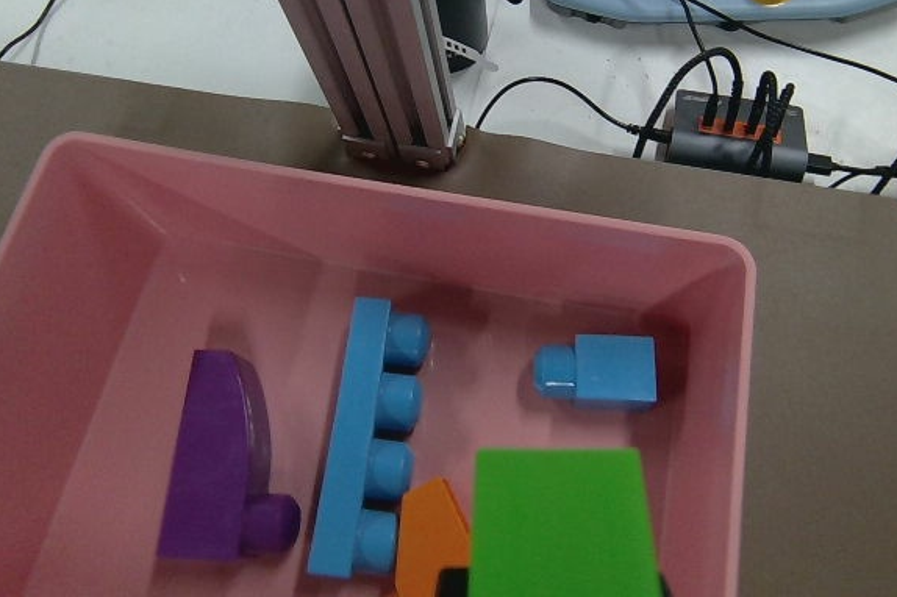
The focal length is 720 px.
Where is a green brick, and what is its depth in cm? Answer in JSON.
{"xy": [561, 518], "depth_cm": 12.7}
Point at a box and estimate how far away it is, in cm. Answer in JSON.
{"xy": [141, 257], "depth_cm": 40.8}
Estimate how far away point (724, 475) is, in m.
0.275
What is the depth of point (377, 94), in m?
0.374
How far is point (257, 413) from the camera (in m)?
0.361
